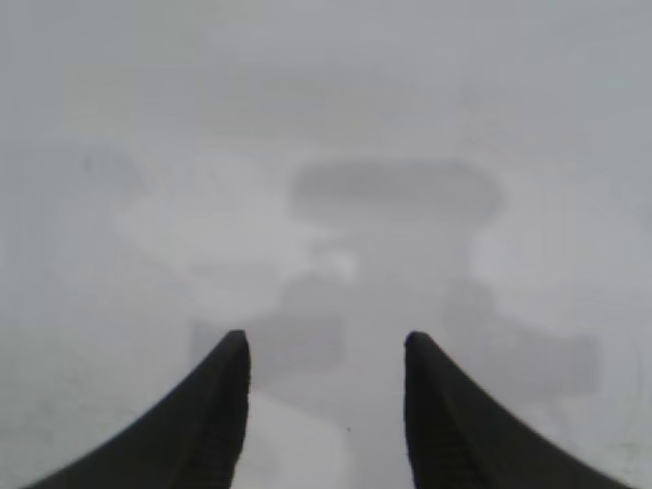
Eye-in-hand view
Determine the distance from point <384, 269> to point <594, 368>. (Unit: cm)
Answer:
roughly 8.6 centimeters
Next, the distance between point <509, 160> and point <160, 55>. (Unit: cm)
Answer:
~14.9 centimeters
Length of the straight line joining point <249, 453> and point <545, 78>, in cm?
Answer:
approx 18.8 centimeters
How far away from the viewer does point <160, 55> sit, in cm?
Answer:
Roughly 22.0 centimeters.
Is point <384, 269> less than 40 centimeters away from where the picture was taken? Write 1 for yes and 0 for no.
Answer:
1
